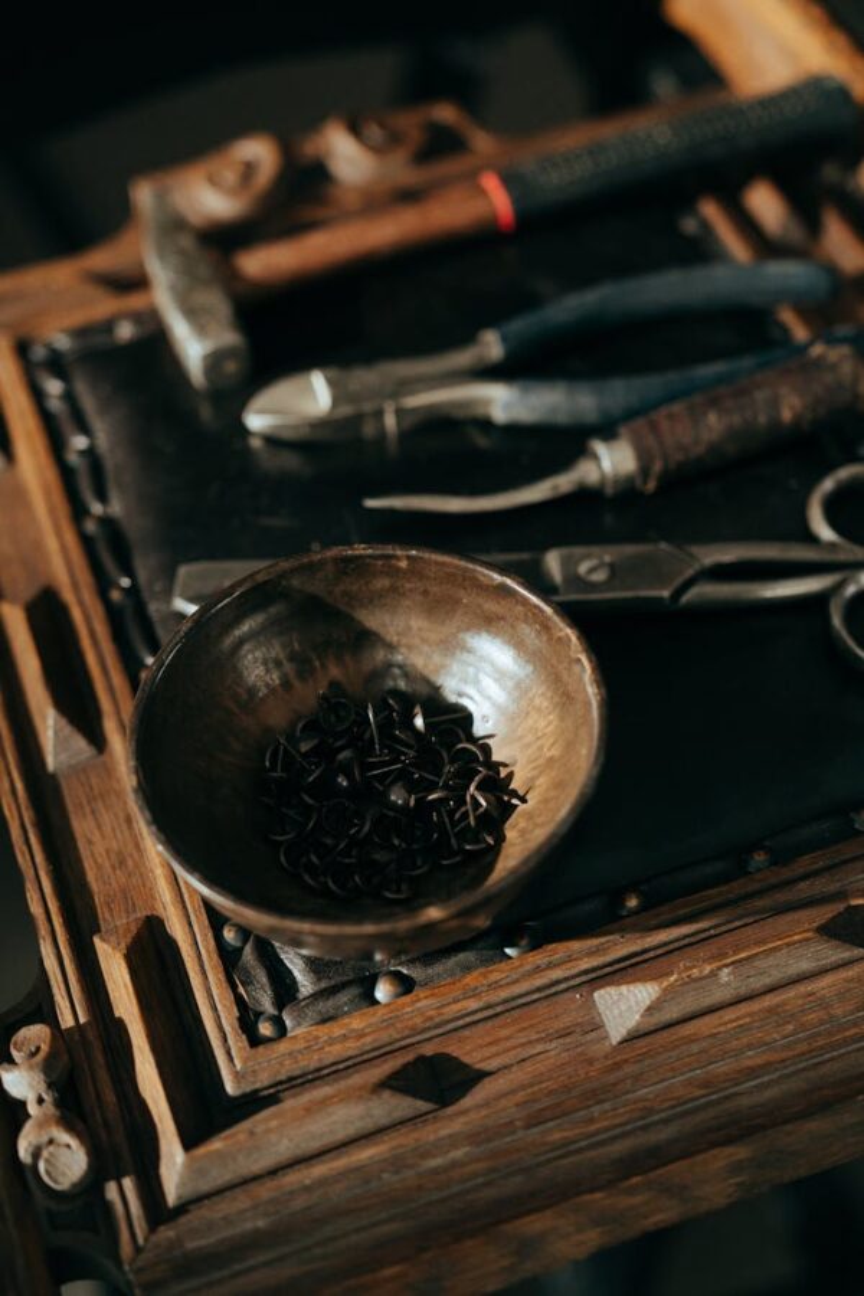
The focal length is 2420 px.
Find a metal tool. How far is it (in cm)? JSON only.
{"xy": [529, 337], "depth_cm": 71.8}
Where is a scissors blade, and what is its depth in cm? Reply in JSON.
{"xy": [605, 575], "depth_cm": 65.4}
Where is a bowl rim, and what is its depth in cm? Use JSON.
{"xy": [399, 916], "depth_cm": 56.6}
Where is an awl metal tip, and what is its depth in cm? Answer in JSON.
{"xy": [498, 500], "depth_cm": 68.6}
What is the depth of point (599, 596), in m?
0.651
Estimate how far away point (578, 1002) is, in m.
0.612
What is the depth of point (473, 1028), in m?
0.610
